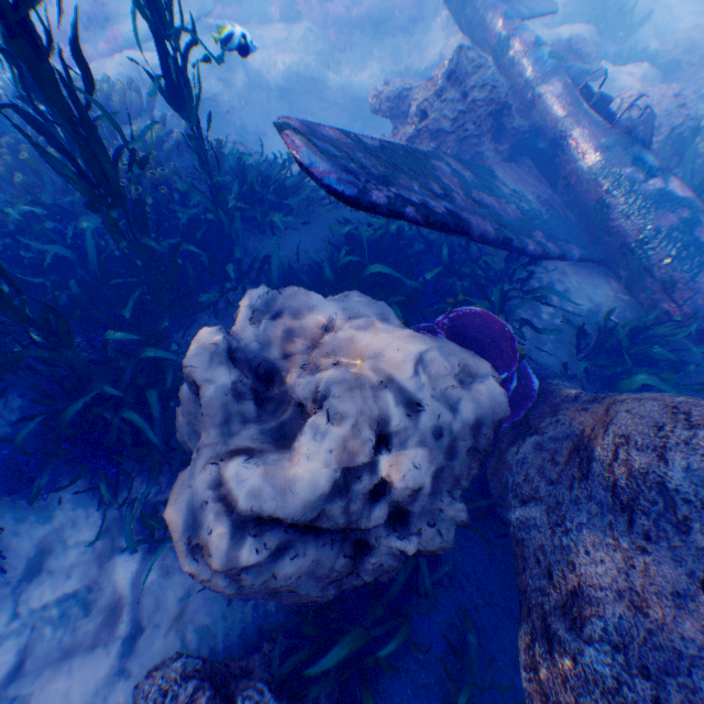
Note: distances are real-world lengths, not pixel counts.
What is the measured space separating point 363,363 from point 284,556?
5.27 ft

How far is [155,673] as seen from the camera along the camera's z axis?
2.81 m

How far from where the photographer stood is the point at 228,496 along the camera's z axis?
2.42 meters

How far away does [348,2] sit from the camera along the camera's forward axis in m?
14.1

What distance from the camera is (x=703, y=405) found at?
10.4ft

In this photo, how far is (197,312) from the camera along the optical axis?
5.08 m

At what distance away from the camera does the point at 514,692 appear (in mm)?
3607

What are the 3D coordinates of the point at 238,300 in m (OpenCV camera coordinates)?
(-1.80, -0.81, 5.55)

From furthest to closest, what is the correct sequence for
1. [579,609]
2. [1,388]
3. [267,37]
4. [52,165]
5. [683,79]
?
[267,37] > [683,79] > [1,388] > [52,165] > [579,609]

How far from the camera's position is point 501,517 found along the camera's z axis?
402 centimetres

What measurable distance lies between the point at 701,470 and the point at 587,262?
448cm

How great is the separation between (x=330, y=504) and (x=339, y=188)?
2667 mm

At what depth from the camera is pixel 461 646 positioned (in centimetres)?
367

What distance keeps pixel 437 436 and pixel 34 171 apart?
7.35 m

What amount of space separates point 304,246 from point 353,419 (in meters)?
4.56

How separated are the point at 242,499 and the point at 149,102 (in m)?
9.80

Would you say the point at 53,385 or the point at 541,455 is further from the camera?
the point at 53,385

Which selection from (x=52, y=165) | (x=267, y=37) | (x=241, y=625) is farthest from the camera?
(x=267, y=37)

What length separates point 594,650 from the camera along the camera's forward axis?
255cm

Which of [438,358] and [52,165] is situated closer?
[438,358]

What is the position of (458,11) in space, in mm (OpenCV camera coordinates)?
(2698, -8652, 8945)

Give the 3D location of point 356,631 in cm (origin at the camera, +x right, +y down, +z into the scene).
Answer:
(4, 250, 314)

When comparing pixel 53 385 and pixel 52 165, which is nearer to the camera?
pixel 52 165
